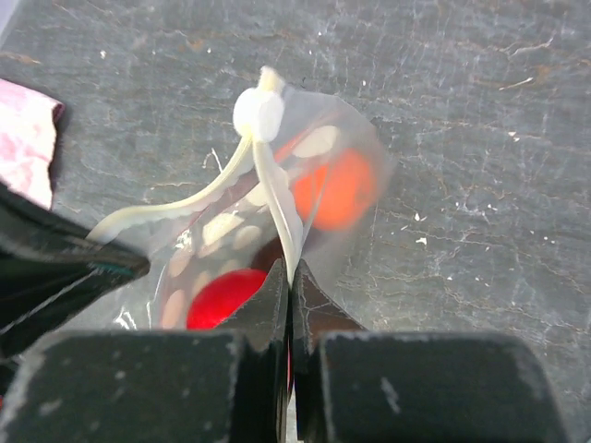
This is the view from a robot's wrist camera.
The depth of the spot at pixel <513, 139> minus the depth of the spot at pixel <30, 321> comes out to 20.7 cm.
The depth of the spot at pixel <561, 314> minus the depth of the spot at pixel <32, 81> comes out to -12.3 cm.
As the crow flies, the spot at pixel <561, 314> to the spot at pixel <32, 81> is 67.4 cm.
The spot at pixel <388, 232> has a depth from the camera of 37.8 cm.
